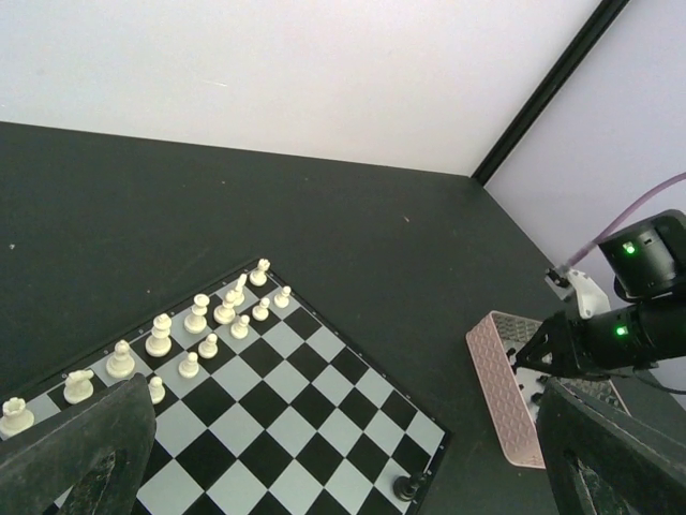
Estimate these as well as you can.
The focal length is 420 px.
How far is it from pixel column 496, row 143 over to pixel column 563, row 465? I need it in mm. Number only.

942

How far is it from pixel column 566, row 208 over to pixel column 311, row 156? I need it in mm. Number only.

516

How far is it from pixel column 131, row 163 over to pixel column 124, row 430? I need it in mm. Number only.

501

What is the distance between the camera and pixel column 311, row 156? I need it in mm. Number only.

734

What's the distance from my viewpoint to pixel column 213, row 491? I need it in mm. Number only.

291

